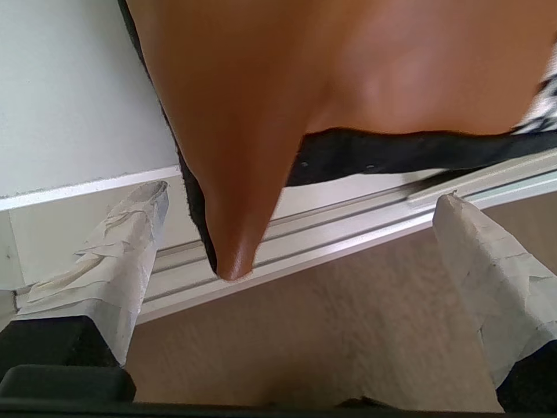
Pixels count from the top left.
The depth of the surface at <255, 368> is 75.3 cm.
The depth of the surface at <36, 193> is 18.5 cm.
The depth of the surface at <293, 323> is 80.4 cm.
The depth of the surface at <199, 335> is 72.1 cm.
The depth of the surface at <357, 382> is 83.3 cm.
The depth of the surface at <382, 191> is 83.7 cm.
